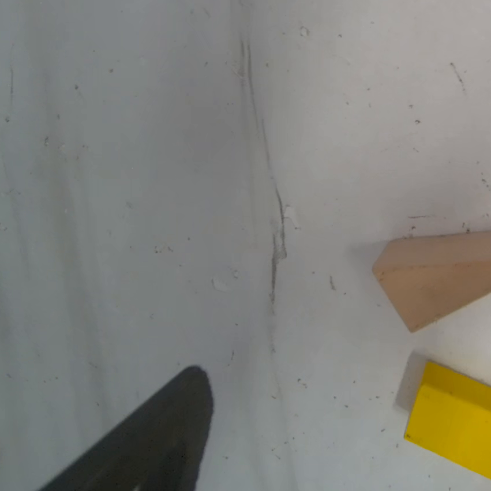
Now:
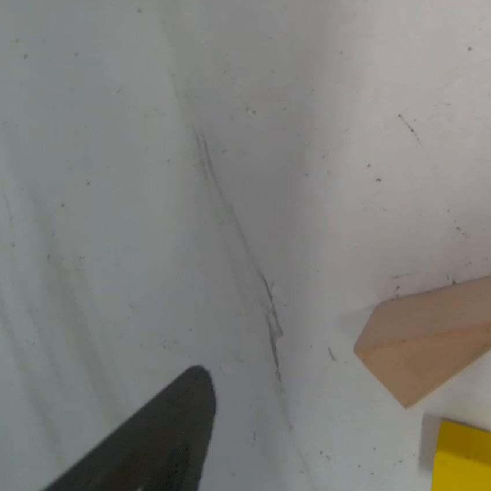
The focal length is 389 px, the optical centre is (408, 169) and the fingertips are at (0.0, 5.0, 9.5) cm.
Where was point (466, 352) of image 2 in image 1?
[479, 285]
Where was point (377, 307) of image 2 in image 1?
[390, 243]
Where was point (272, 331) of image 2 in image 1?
[275, 252]
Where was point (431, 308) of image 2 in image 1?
[447, 246]
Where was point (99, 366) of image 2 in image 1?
[77, 262]
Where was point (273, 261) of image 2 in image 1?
[293, 182]
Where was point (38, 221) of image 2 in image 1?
[44, 99]
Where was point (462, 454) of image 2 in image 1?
[446, 391]
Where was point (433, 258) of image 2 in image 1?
[453, 204]
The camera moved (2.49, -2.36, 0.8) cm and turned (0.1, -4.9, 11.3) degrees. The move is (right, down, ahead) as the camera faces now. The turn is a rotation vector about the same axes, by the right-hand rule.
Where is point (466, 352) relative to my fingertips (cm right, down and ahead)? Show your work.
In image 1: (479, 285)
Lens distortion: small
With the camera's turn undone = (479, 285) rotated by (-0.1, 4.9, -11.3) degrees = (536, 268)
Parallax in y = 268 − 352 = -84 px
Pixels from centre = 268 − 169 = 99 px
Depth = (focal length × move down − pixels from centre × move ahead) ÷ parallax = (389 × (-2.36) − 99 × 0.8) ÷ (-84) = (-918.04 − 79.2) ÷ (-84) = -997.24 ÷ (-84) = 11.9 cm
Right of the camera ≈ 1.8 cm
Down from the camera ≈ 5.2 cm
From the fingertips = (right, down, depth) − fingertips = (1.8, 5.2, 11.9) − (0.0, 5.0, 9.5) = (1.8, 0.2, 2.4) cm
Would the fingertips close on that exact spot? no
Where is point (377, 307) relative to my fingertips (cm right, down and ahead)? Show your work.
In image 1: (390, 243)
Lens distortion: small
With the camera's turn undone = (390, 243) rotated by (-0.1, 4.9, -11.3) degrees = (438, 243)
Parallax in y = 243 − 307 = -64 px
Pixels from centre = 243 − 169 = 74 px
Depth = (focal length × move down − pixels from centre × move ahead) ÷ parallax = (389 × (-2.36) − 74 × 0.8) ÷ (-64) = (-918.04 − 59.2) ÷ (-64) = -977.24 ÷ (-64) = 15.3 cm
Right of the camera ≈ -1.2 cm
Down from the camera ≈ 5.1 cm
From the fingertips = (right, down, depth) − fingertips = (-1.2, 5.1, 15.3) − (0.0, 5.0, 9.5) = (-1.2, 0.1, 5.8) cm
Would the fingertips close on that exact spot? no
